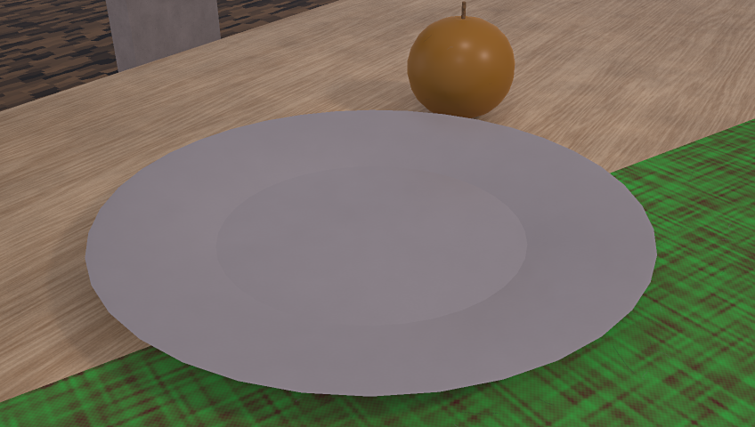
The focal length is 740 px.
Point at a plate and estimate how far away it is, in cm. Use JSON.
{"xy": [370, 253], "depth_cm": 32.7}
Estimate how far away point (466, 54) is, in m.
0.44
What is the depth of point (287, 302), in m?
0.29
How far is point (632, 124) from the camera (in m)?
0.47
